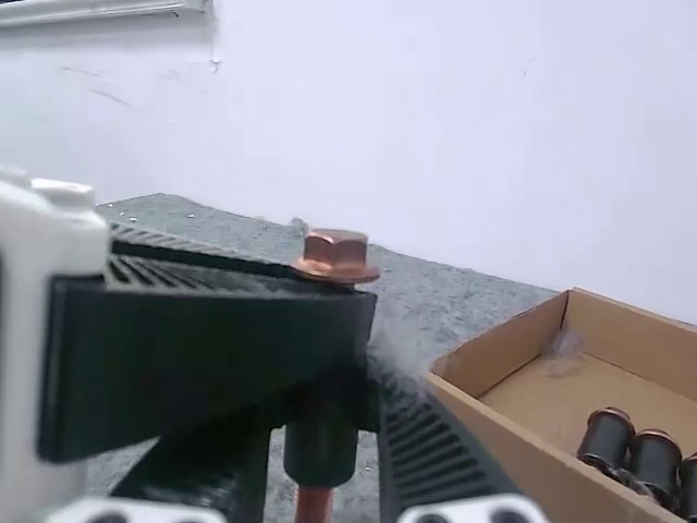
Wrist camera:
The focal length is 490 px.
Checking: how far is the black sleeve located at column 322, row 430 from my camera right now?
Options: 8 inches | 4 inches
4 inches

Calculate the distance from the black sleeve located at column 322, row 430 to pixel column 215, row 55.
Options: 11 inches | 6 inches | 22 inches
22 inches

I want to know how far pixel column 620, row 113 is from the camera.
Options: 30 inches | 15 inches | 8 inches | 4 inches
15 inches

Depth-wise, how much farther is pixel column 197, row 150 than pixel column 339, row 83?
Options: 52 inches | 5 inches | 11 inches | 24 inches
5 inches

